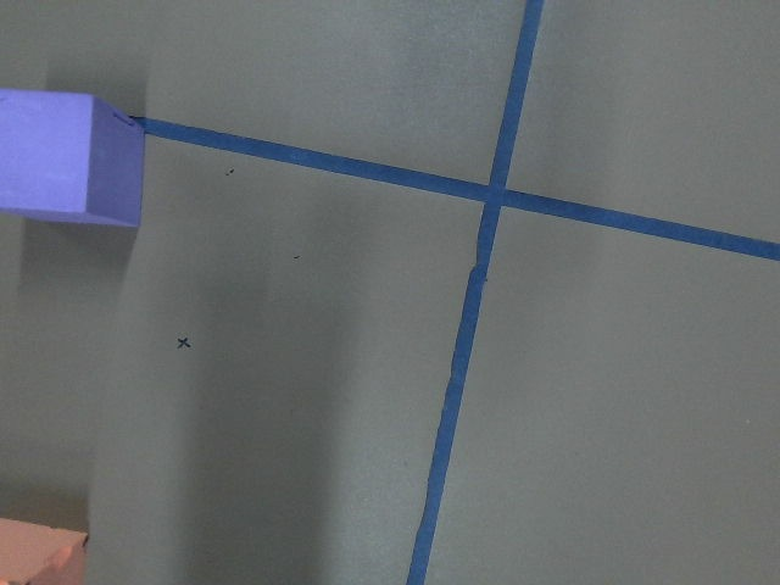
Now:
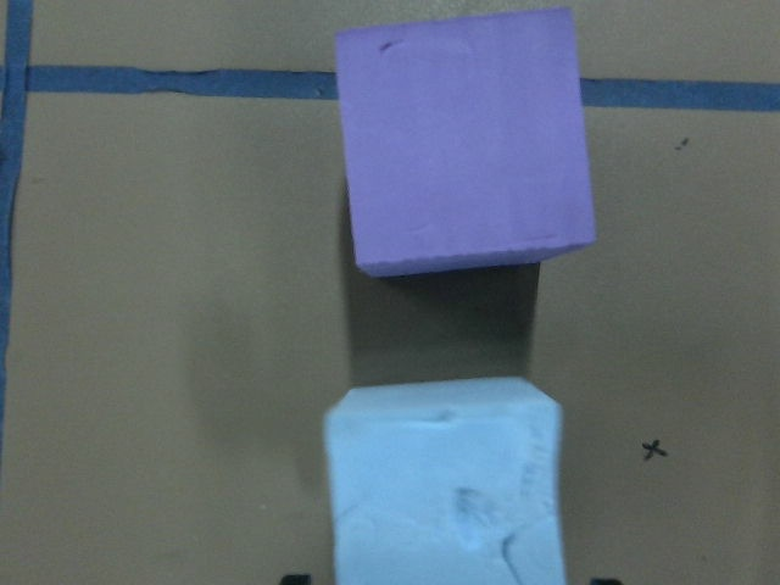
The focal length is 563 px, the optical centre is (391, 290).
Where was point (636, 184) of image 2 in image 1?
[200, 191]
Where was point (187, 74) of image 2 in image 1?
out of view
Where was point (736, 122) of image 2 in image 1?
[263, 165]
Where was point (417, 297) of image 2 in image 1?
[64, 235]
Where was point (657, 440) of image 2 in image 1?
[186, 338]
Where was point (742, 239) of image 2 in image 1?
[254, 232]
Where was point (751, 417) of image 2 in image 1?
[241, 333]
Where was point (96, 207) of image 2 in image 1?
out of view
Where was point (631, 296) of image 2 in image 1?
[186, 254]
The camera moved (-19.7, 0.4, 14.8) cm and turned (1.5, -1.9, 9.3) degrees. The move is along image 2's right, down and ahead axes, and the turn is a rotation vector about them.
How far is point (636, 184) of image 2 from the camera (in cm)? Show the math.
Match in image 1: (200, 191)
Lens distortion: small
With the camera's turn undone = (200, 191) rotated by (-1.5, 1.9, -9.3) degrees = (209, 237)
Shift in x = 209 - 636 = -427 px
Pixels from centre = 209 - 391 = -182 px
Depth = (focal length × move right - pixels from centre × move ahead) / shift = (563 × (-19.7) - (-182) × 14.8) / (-427) = (-11091.1 - (-2693.6)) / (-427) = -8397.5 / (-427) = 19.7 cm
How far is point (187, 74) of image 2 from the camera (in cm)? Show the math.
Match in image 1: out of view, so can't triangulate
Depth by eye ≈ 20.3 cm
